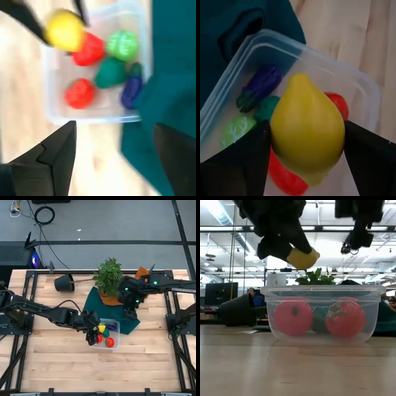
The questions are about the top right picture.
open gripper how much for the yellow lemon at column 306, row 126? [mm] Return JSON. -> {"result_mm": 44}
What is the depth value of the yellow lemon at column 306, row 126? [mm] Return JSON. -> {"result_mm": 88}
